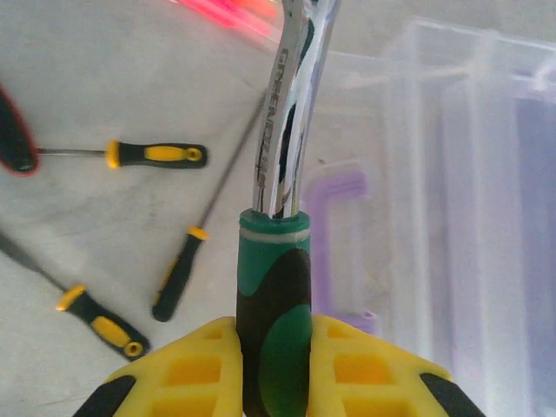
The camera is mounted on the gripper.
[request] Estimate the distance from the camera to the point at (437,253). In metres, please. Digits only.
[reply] 0.309
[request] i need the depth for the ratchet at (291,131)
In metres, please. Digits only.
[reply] 0.071
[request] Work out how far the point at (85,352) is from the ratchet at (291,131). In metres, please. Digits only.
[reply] 0.205
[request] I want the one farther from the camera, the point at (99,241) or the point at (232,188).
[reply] point at (232,188)
